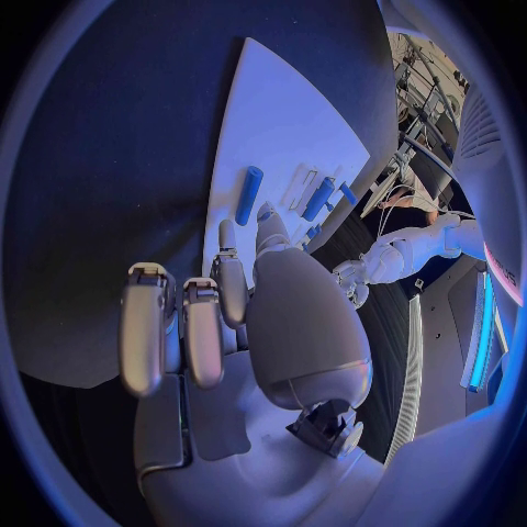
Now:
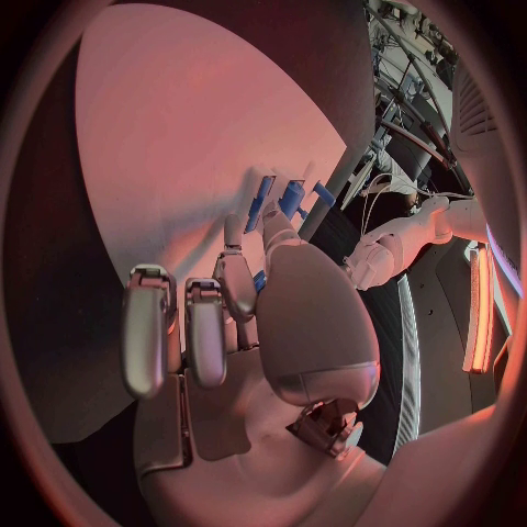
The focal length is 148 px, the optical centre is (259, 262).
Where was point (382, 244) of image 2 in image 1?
[395, 246]
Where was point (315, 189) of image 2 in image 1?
[341, 188]
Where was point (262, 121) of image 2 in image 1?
[314, 132]
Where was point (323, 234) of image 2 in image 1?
[340, 237]
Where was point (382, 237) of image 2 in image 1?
[395, 241]
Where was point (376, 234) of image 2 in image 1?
[390, 237]
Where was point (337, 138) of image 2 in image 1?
[361, 147]
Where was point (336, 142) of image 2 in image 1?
[360, 150]
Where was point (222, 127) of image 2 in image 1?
[293, 132]
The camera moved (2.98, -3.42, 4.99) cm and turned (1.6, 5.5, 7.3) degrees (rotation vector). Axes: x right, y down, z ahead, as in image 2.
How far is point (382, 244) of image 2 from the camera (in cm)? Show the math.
Same point in image 1: (395, 246)
Lens distortion: too large to triangulate
Estimated depth ≈ 28.6 cm
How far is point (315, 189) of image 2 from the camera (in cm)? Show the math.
Same point in image 1: (341, 188)
Lens distortion: too large to triangulate
Estimated depth ≈ 24.0 cm
